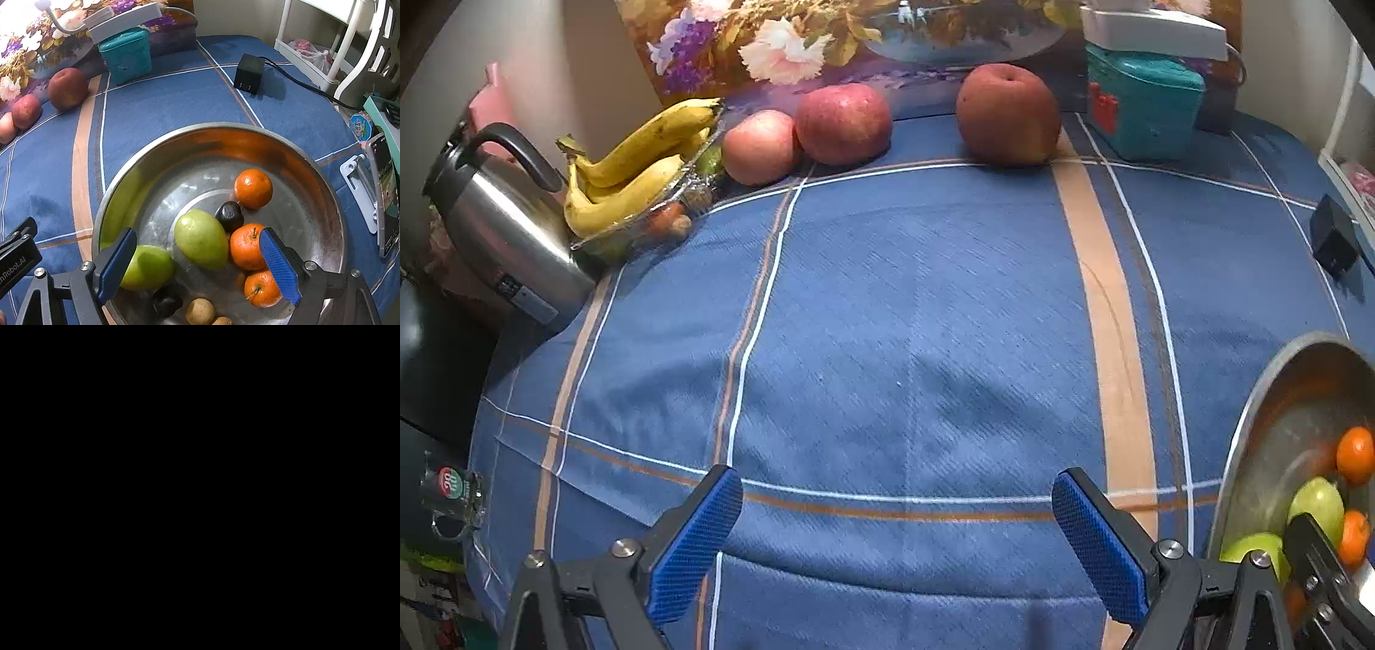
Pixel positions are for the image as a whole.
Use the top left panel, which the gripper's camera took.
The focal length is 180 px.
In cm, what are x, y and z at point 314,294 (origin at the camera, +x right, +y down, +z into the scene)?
(4.7, 5.1, 4.5)

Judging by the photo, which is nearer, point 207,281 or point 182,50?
point 207,281

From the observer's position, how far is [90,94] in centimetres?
26.0

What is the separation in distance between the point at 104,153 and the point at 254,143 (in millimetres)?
172

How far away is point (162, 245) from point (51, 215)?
0.486ft

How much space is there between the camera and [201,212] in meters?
0.14

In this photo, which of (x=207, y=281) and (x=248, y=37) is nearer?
(x=207, y=281)

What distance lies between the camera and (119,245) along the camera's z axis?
8.4 centimetres

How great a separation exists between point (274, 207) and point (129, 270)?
0.15m

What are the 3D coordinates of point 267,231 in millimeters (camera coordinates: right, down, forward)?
(44, 43, 102)

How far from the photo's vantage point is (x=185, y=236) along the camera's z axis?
12.2cm

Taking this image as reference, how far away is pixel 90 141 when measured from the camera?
20.2 centimetres

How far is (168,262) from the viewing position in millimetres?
121

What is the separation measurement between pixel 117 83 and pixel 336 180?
369 mm

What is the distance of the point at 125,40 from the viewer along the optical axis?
20.5 cm

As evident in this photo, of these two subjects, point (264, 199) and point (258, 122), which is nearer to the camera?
point (264, 199)

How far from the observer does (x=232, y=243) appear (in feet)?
0.42
